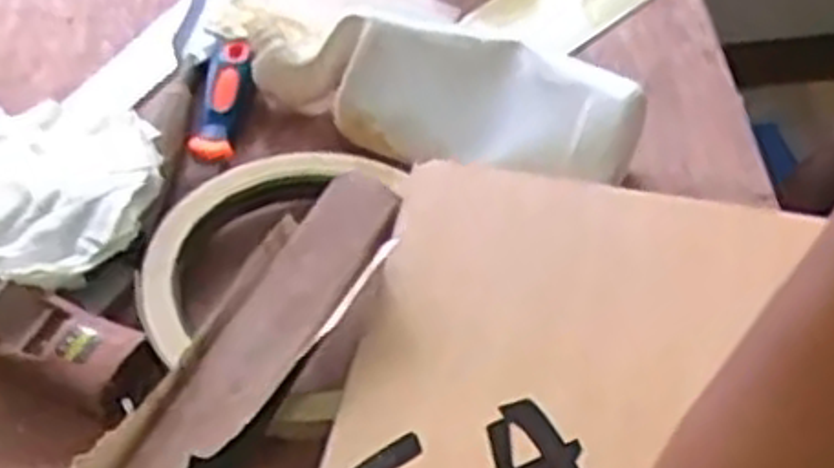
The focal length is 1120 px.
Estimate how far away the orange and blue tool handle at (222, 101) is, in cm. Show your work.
Edges: (238, 38), (207, 163)
Actual span ≈ 8.4 cm
Span in pixels = √((238 − 207)² + (163 − 38)²) = 129 px
Distance from the camera = focal length × actual span ÷ span in pixels = 1120 × 8.4 ÷ 129 = 72.9 cm
